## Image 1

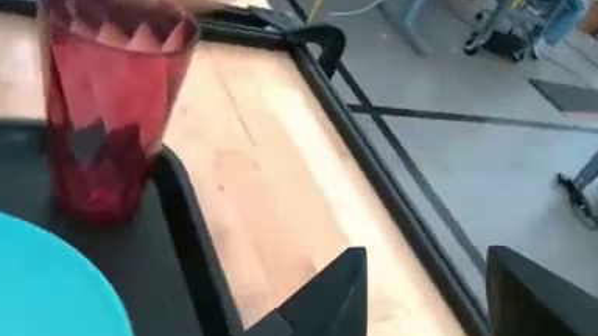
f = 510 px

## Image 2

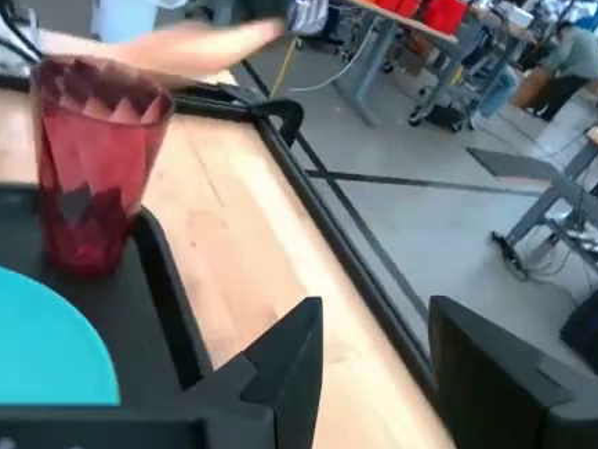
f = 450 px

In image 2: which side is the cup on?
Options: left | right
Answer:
left
